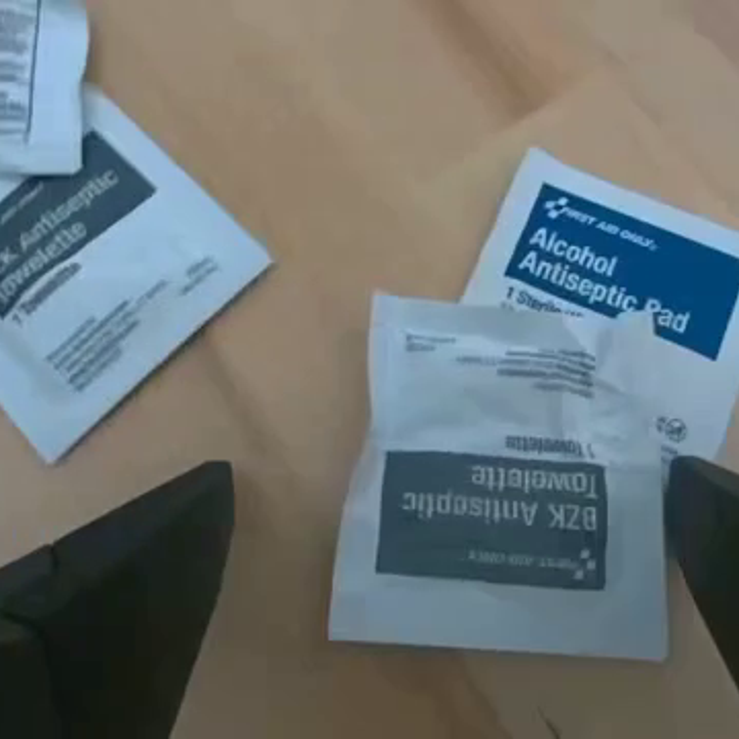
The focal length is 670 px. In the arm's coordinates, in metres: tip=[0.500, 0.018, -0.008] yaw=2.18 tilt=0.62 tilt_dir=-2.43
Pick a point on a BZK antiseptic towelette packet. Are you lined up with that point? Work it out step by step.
BZK antiseptic towelette packet: at (495, 487)
Going straight down, the gripper lands at: (457, 486)
Error right in the image ≈ 0.006 m
Error up in the image ≈ 0.000 m
Image right, in the arm's axes = (cos(yaw), sin(yaw)) = (cos(2.18), sin(2.18)) = (-0.572, 0.820)
Image up, in the arm's axes = (-sin(yaw), cos(yaw)) = (-0.820, -0.572)
Move = error right · image right + error up · image up = 0.006 · (-0.572, 0.820) + 0.000 · (-0.820, -0.572) = (-0.003, 0.005) m
Target = tip + move = (0.500, 0.018) + (-0.003, 0.005) = (0.497, 0.023) m
Distance to move = √((-0.003)² + 0.005²) = 0.006 m
Lined up (within 0.02 m)? 0.006 < 0.02, so yes
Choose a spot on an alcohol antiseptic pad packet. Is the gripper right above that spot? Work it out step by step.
Alcohol antiseptic pad packet: at (645, 255)
Going straight down, the gripper lands at: (457, 486)
Error right in the image ≈ 0.035 m
Error up in the image ≈ 0.041 m
Image right, in the arm's axes = (cos(yaw), sin(yaw)) = (cos(2.18), sin(2.18)) = (-0.572, 0.820)
Image up, in the arm's axes = (-sin(yaw), cos(yaw)) = (-0.820, -0.572)
Move = error right · image right + error up · image up = 0.035 · (-0.572, 0.820) + 0.041 · (-0.820, -0.572) = (-0.054, 0.005) m
Target = tip + move = (0.500, 0.018) + (-0.054, 0.005) = (0.446, 0.023) m
Distance to move = √((-0.054)² + 0.005²) = 0.054 m
Lined up (within 0.02 m)? 0.054 ≥ 0.02, so no
